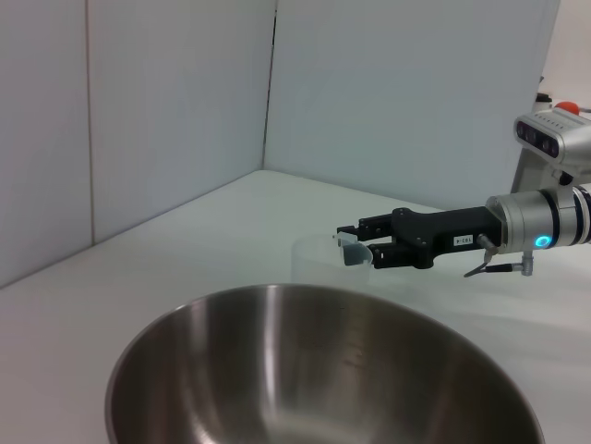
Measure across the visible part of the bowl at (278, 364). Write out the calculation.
Physical span ≈ 21.3 cm
Edge pixels: (116, 364), (495, 364)
Span in the image = 495 - 116 = 379 px
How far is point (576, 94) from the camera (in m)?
2.093
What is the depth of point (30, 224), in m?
0.535
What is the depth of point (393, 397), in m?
0.376
